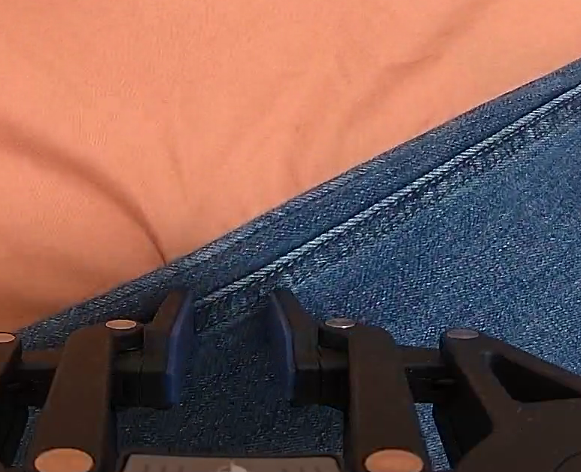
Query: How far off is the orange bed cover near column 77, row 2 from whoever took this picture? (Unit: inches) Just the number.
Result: 8.0
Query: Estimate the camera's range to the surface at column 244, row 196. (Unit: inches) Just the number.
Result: 7.4
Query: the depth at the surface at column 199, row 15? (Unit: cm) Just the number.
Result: 21.0
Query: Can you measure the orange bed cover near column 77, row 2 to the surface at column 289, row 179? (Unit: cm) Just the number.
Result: 11.6
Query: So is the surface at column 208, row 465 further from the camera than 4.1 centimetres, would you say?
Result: yes
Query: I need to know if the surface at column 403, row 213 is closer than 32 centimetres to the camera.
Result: yes
